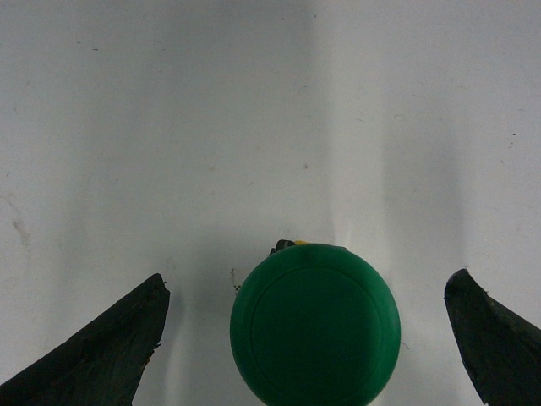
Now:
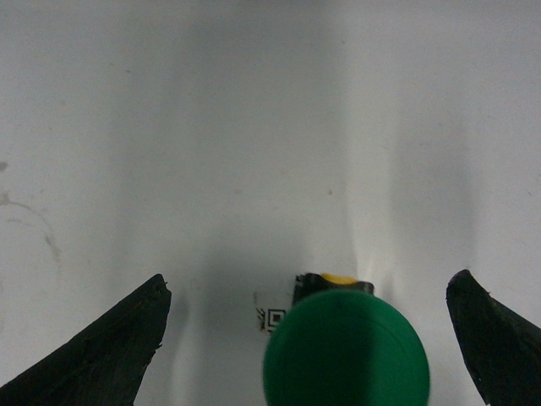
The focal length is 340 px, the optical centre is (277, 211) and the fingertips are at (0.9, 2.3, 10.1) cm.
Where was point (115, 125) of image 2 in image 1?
[84, 105]
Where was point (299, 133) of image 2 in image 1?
[273, 108]
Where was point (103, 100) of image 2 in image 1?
[70, 79]
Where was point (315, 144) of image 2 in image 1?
[290, 119]
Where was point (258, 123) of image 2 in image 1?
[231, 100]
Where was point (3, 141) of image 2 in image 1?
out of view
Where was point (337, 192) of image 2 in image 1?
[312, 166]
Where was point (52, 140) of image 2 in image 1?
[15, 122]
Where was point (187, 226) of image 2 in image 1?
[161, 205]
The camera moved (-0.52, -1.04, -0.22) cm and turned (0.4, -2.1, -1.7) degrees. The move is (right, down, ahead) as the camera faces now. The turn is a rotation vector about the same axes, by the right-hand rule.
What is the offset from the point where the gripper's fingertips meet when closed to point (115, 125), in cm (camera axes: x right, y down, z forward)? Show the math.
Match in image 1: (84, 105)
Lens distortion: small
Without the rotation = (84, 105) rotated by (-0.4, 2.1, 1.7) degrees = (104, 104)
Parallax in y = 104 - 125 = -21 px
Pixels from centre = 104 - 211 = -107 px
Depth = (focal length * move down - pixels from centre * move ahead) / parallax = (340 * (-1.04) - (-107) * (-0.22)) / (-21) = (-353.6 - 23.54) / (-21) = -377.14 / (-21) = 18.0 cm
Right of the camera = (x - centre x) * depth / focal length = (115 - 277) * 18.0 / 340 = -8.6 cm
Down from the camera = (y - centre y) * depth / focal length = (125 - 211) * 18.0 / 340 = -4.6 cm
Offset = (right, down, depth) - fingertips = (-8.6, -4.6, 18.0) - (0.9, 2.3, 10.1) = (-9.5, -6.9, 7.9) cm
Between the fingers? no
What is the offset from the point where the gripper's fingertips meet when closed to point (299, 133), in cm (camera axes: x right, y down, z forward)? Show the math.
Match in image 1: (273, 108)
Lens distortion: small
Without the rotation = (273, 108) rotated by (-0.4, 2.1, 1.7) degrees = (288, 111)
Parallax in y = 111 - 133 = -22 px
Pixels from centre = 111 - 211 = -100 px
Depth = (focal length * move down - pixels from centre * move ahead) / parallax = (340 * (-1.04) - (-100) * (-0.22)) / (-22) = (-353.6 - 22) / (-22) = -375.6 / (-22) = 17.1 cm
Right of the camera = (x - centre x) * depth / focal length = (299 - 277) * 17.1 / 340 = 1.1 cm
Down from the camera = (y - centre y) * depth / focal length = (133 - 211) * 17.1 / 340 = -3.9 cm
Offset = (right, down, depth) - fingertips = (1.1, -3.9, 17.1) - (0.9, 2.3, 10.1) = (0.2, -6.2, 7.0) cm
Between the fingers? no
